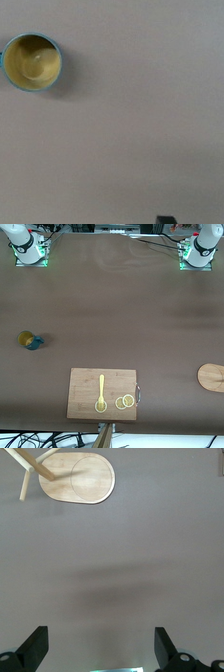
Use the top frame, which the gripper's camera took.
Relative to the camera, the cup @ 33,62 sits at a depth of 23.2 in.
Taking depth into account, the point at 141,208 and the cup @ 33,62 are 12.2 in apart.
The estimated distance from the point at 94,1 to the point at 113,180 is 11.8 in.
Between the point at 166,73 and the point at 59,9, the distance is 7.9 in.
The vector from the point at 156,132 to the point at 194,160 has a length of 3.3 in.
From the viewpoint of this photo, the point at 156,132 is 25.0 in away.
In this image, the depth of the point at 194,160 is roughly 25.6 in.
